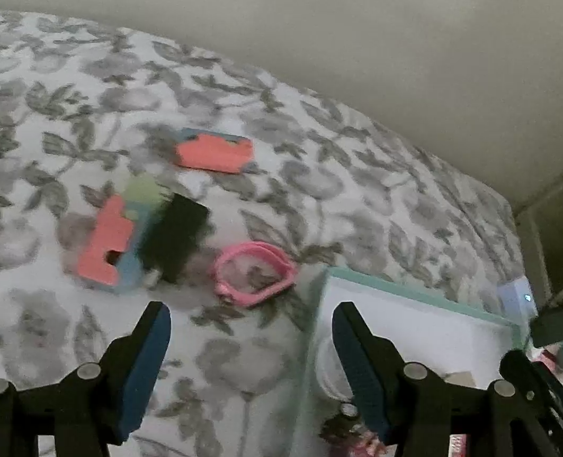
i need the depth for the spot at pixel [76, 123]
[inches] approx. 10.3 in
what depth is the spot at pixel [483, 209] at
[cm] approx. 44.9 cm
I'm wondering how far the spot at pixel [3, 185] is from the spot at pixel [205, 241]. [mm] approx. 192 mm
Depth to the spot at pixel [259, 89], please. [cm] approx. 37.7 cm
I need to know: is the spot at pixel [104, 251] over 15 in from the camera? no
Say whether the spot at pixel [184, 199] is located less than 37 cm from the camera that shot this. yes
